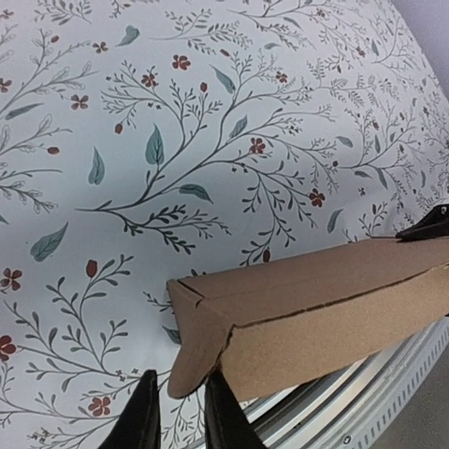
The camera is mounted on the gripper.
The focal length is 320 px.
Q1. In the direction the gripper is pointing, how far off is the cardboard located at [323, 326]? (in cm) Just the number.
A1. 3.8

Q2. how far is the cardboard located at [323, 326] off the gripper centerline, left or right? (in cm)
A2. right by 6.5

